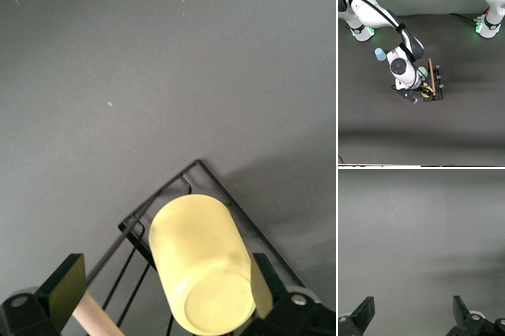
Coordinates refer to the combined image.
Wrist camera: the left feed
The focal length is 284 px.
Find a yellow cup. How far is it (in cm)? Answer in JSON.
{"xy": [200, 265], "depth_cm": 17.3}
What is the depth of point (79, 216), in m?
0.361
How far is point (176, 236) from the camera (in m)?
0.196
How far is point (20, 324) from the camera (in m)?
0.091
